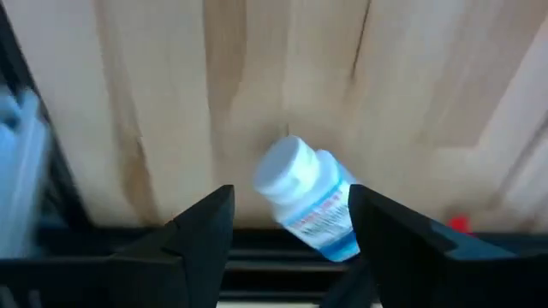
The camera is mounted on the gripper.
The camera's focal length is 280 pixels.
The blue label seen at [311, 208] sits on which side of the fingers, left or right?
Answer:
right
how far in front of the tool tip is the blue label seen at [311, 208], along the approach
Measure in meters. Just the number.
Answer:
0.039
